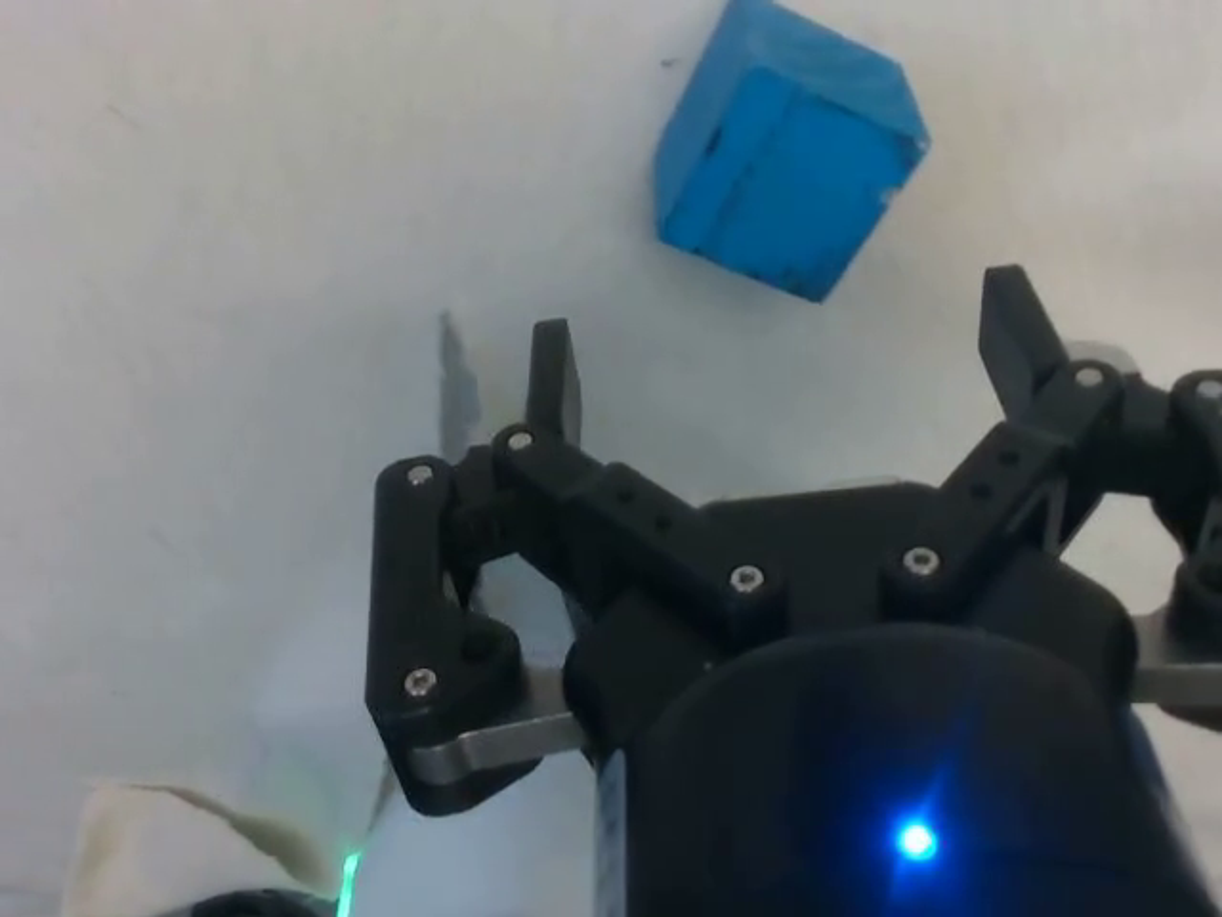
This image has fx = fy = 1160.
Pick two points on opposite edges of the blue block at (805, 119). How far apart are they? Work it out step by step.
Actual span ≈ 6.6 cm
Edges: (731, 268), (846, 39)
Span in pixels = √((846 - 731)² + (268 - 39)²) = 256 px
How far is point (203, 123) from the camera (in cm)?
32.8
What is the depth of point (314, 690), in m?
0.488
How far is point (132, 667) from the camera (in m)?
0.483
